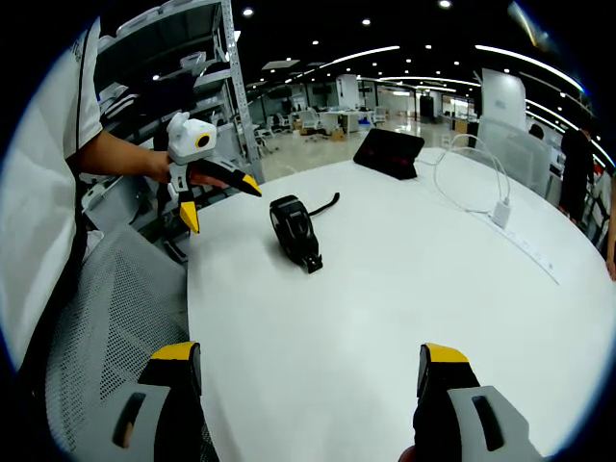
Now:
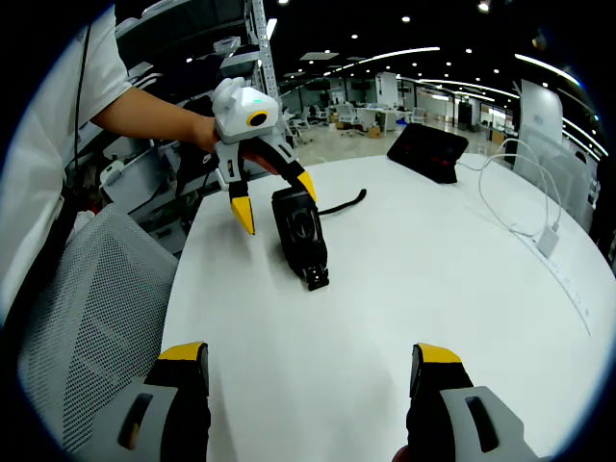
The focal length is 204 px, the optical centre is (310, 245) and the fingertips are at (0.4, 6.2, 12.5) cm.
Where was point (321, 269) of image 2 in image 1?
[315, 256]
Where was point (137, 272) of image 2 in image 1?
[151, 283]
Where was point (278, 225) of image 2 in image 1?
[276, 227]
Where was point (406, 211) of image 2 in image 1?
[374, 207]
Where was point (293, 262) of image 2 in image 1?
[293, 253]
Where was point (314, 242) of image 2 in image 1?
[308, 236]
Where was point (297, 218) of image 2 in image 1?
[295, 219]
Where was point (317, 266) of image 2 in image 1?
[311, 254]
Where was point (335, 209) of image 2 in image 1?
[315, 212]
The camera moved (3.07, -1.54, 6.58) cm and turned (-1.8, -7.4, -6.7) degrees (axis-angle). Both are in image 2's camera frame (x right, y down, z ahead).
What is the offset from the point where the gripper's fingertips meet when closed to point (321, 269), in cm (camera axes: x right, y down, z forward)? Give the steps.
Match in image 1: (315, 256)
Lens distortion: small
Without the rotation = (315, 256) rotated by (1.8, 7.4, 6.7) degrees = (341, 252)
Disparity in x = 341 - 321 = 20 px
Pixels from centre = 341 - 310 = 31 px
Depth = (focal length * move right - pixels from centre * move ahead) / disparity = (204 * 3.07 - 31 * 6.58) / 20 = (626.28 - 203.98) / 20 = 422.3 / 20 = 21.1 cm
Right of the camera = (x - centre x) * depth / focal length = (321 - 310) * 21.1 / 204 = 1.1 cm
Down from the camera = (y - centre y) * depth / focal length = (269 - 245) * 21.1 / 204 = 2.5 cm
Offset = (right, down, depth) - fingertips = (1.1, 2.5, 21.1) - (0.4, 6.2, 12.5) = (0.7, -3.7, 8.6) cm
Between the fingers? no
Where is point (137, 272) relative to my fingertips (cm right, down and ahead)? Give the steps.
Match in image 1: (151, 283)
Lens distortion: too large to triangulate
Estimated depth ≈ 20.7 cm
Right of the camera ≈ -24.1 cm
Down from the camera ≈ 3.7 cm
Offset = (right, down, depth) - fingertips = (-24.1, 3.7, 20.7) - (0.4, 6.2, 12.5) = (-24.5, -2.5, 8.2) cm
Between the fingers? no
